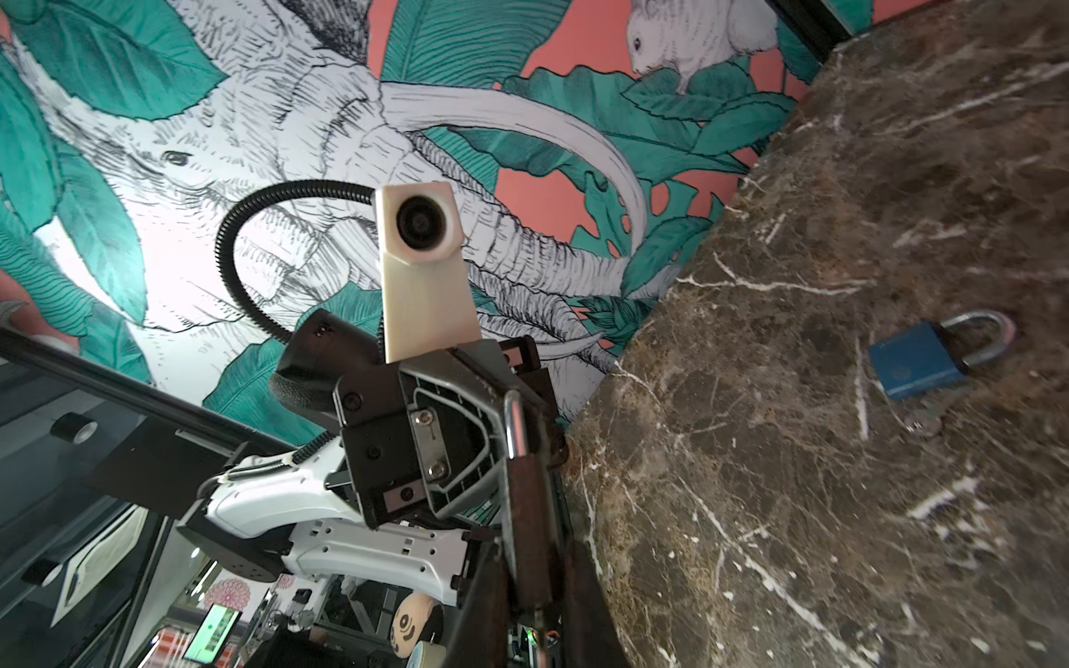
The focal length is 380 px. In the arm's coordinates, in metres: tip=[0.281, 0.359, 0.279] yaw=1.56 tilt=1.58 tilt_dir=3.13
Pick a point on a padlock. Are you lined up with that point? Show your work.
Padlock: at (915, 365)
Where the gripper would land if it went straight down: below the picture
Error right in the picture ≈ 0.121 m
Error up in the picture ≈ 0.163 m
Picture right, in the arm's axes = (cos(yaw), sin(yaw)) = (cos(1.56), sin(1.56)) = (0.011, 1.000)
Picture up, in the arm's axes = (-sin(yaw), cos(yaw)) = (-1.000, 0.011)
Move = error right × picture right + error up × picture up = 0.121 × (0.011, 1.000) + 0.163 × (-1.000, 0.011) = (-0.162, 0.123) m
New position = tip + move = (0.281, 0.359) + (-0.162, 0.123) = (0.119, 0.482) m
Length of the move = √((-0.162)² + 0.123²) = 0.203 m
Lined up (within 0.02 m)? 0.203 ≥ 0.02, so no
